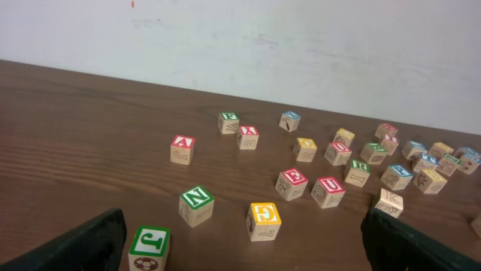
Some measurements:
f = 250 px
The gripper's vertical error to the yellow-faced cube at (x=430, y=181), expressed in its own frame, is 174mm down.
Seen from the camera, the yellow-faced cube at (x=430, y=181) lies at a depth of 402mm.
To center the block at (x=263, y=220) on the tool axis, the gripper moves 23mm right and 128mm down.
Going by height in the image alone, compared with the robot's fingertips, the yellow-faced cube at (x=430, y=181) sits higher.
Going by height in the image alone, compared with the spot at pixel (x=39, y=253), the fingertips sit higher.
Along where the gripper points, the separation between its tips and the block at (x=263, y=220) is 127mm.
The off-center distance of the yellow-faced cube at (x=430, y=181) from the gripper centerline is 313mm right.
